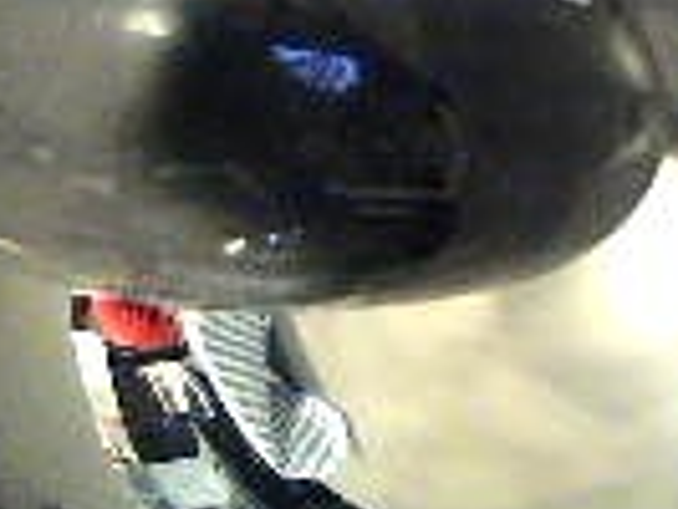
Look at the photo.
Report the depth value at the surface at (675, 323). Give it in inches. 4.1 inches
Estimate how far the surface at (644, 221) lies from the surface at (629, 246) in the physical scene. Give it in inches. 0.4 inches
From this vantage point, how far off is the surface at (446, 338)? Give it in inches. 7.6 inches
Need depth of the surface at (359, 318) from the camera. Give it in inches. 9.7 inches
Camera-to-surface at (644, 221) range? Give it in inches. 4.0 inches
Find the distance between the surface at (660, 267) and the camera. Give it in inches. 4.0 inches
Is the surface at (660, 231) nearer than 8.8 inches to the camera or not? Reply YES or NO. YES
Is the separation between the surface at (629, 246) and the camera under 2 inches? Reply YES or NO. NO
